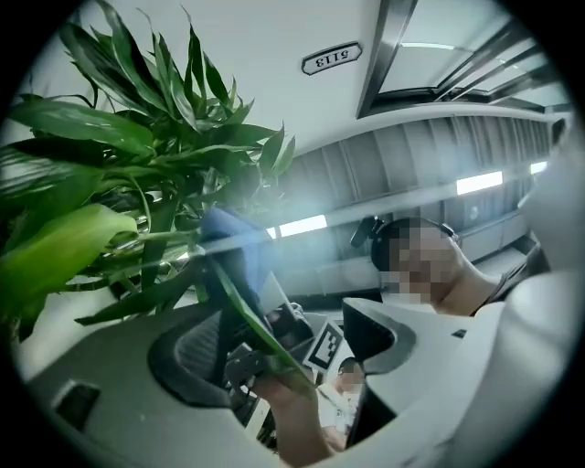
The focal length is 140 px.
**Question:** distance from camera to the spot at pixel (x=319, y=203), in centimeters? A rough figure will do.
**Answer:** Maybe 214 cm.

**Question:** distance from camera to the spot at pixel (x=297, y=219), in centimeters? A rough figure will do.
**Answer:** Maybe 208 cm.

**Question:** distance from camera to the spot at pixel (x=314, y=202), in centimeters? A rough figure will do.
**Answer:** Maybe 216 cm.

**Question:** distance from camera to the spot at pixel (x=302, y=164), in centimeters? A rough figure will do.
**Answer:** Maybe 200 cm.

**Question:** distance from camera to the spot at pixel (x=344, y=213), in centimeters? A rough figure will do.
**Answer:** Maybe 202 cm.

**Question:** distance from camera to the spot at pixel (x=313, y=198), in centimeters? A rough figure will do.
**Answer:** Maybe 215 cm.

